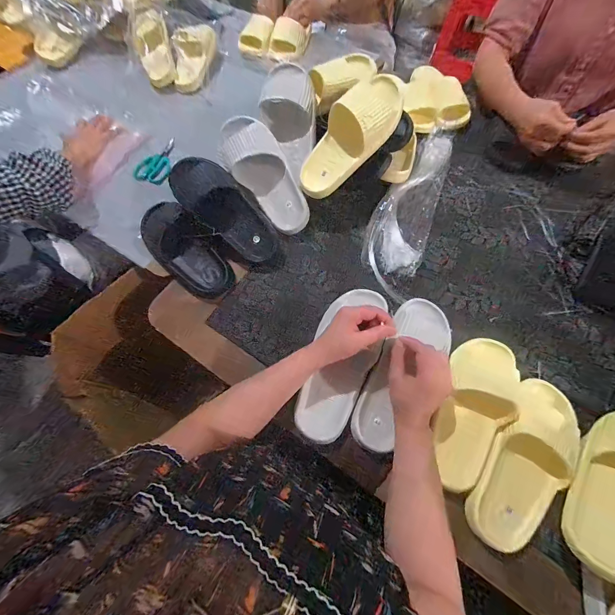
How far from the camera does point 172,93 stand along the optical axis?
859 millimetres

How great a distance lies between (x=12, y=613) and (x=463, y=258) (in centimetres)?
69.8

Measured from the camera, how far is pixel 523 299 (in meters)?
0.550

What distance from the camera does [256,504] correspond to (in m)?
0.254

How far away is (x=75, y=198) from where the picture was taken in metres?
0.600

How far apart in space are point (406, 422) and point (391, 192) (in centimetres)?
46.4

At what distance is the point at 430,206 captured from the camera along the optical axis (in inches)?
24.84

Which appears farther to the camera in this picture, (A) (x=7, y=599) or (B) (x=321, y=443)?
(B) (x=321, y=443)

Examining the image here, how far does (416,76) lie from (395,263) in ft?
1.926

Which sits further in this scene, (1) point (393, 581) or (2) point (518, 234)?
(2) point (518, 234)

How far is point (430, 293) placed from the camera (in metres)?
0.555

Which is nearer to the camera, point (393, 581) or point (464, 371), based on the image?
point (393, 581)

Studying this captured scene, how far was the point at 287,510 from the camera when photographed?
26.7cm

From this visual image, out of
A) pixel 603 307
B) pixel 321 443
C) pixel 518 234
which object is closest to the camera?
pixel 321 443

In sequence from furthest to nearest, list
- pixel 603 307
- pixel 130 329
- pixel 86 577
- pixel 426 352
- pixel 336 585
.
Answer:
1. pixel 130 329
2. pixel 603 307
3. pixel 426 352
4. pixel 336 585
5. pixel 86 577

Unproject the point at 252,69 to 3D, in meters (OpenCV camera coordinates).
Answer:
(-0.167, -0.729, 0.867)

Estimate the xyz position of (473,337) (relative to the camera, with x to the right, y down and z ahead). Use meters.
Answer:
(0.296, 0.053, 0.511)

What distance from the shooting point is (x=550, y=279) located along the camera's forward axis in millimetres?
567

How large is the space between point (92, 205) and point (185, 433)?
568 mm

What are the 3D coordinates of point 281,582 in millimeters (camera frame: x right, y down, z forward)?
(-19, 209, 218)

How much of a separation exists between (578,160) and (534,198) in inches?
4.42

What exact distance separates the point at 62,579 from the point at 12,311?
792 millimetres

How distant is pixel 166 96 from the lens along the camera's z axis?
85.0cm
